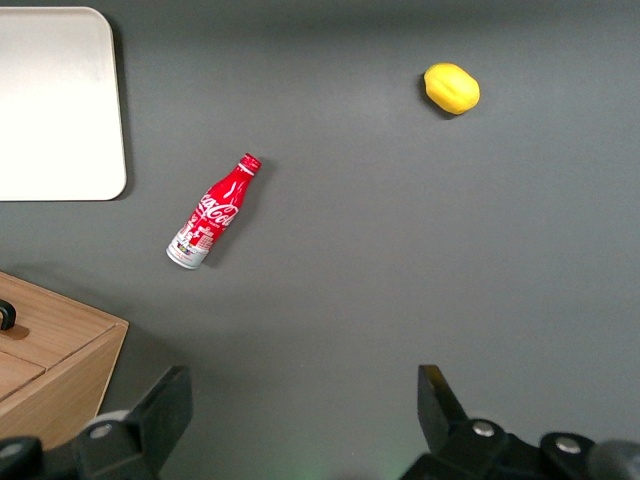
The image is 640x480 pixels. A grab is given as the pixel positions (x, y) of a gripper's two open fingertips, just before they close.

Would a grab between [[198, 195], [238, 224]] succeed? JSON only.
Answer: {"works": true}

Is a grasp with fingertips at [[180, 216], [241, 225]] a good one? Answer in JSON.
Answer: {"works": true}

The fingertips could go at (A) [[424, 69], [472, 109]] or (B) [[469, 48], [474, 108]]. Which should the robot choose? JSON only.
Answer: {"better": "A", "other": "slips"}

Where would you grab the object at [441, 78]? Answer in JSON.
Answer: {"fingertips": [[431, 110], [465, 68]]}

